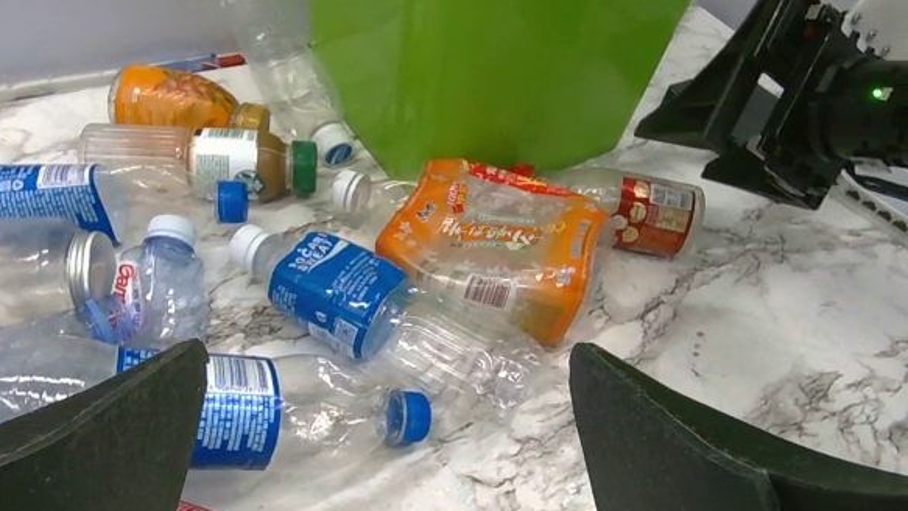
Operator: To back off from the crushed orange bottle at [496, 250], should the gripper head left or right in the camera's view?
Robot: left
Operator: To get the blue-labelled bottle at [340, 288] sliding toward the crushed orange bottle at [496, 250], which side of it do I hit, left or right, camera view?
Robot: left
